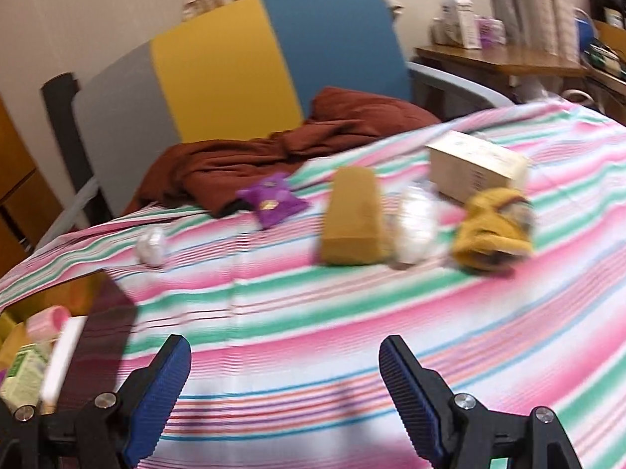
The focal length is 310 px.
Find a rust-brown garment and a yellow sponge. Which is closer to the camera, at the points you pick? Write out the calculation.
Rust-brown garment: pixel (206, 172), depth: about 36.8 cm
Yellow sponge: pixel (353, 235), depth: about 22.0 cm
Comparison: 22.0 < 36.8
Closer: yellow sponge
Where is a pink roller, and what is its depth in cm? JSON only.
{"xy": [43, 328], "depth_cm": 26.3}
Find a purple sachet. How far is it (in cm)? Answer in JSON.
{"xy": [270, 197], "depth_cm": 31.8}
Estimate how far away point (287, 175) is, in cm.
36.0
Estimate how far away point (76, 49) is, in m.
0.834
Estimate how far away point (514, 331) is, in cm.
15.4
